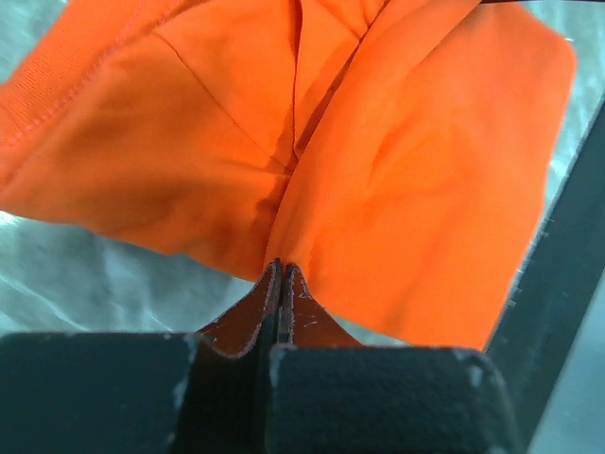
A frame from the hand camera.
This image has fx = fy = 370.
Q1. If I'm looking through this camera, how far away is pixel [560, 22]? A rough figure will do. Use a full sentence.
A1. The depth of pixel [560, 22] is 27 centimetres.

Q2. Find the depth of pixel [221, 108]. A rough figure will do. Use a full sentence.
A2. Pixel [221, 108] appears at a camera distance of 15 centimetres.

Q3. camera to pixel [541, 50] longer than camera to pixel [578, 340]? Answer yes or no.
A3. No

